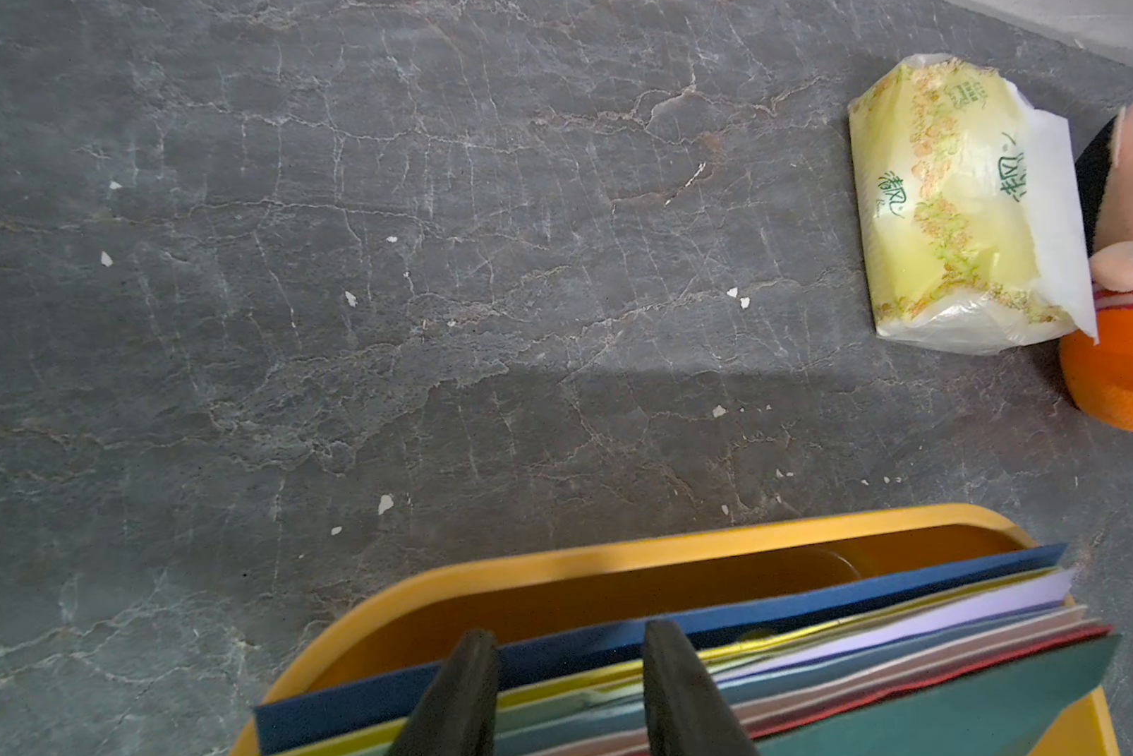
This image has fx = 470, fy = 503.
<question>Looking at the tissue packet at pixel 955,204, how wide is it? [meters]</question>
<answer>0.118 m</answer>
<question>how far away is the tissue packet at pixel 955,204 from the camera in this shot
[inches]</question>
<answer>8.6 in</answer>
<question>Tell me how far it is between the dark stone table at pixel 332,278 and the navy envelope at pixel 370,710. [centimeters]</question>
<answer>13.3 cm</answer>
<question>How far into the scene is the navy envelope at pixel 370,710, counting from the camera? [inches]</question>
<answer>3.4 in</answer>
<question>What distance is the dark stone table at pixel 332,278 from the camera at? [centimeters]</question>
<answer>16.9 cm</answer>
